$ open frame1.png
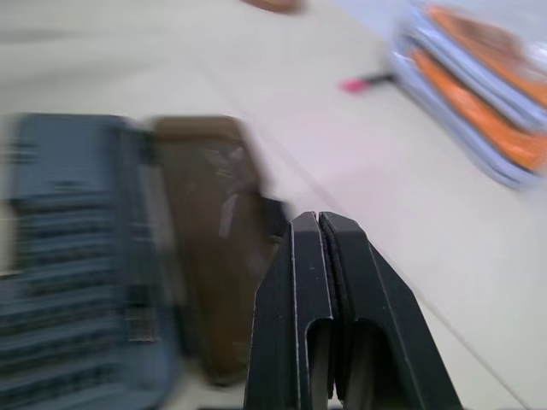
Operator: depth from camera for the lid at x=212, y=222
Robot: 0.240 m
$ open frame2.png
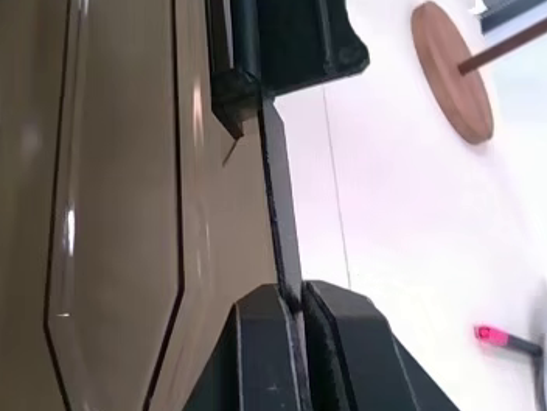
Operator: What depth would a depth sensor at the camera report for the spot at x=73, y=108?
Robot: 0.151 m
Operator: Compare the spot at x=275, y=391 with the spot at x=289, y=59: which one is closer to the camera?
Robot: the spot at x=275, y=391
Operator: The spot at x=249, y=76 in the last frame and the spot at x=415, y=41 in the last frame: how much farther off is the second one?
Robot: 0.448 m
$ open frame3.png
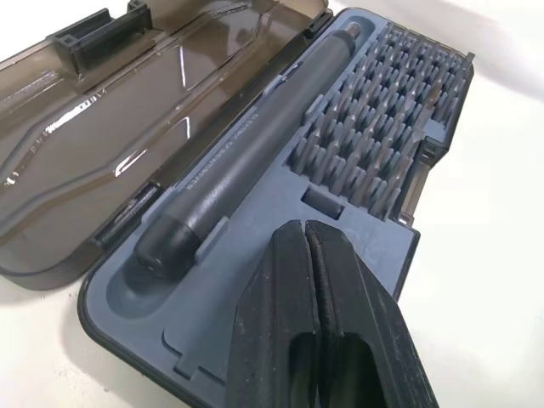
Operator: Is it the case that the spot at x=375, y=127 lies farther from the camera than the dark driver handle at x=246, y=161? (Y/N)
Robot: Y
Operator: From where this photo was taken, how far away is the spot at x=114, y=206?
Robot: 0.110 m
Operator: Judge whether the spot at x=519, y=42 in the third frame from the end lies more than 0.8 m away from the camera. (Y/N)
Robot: N
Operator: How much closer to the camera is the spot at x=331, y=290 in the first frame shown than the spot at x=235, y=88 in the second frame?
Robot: 0.066 m
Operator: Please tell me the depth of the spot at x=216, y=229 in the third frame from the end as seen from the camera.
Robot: 0.237 m
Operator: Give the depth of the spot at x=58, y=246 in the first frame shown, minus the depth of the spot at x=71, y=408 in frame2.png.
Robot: 0.062 m
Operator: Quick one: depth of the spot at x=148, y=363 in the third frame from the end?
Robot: 0.161 m
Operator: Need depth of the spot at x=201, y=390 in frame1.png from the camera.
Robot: 0.169 m
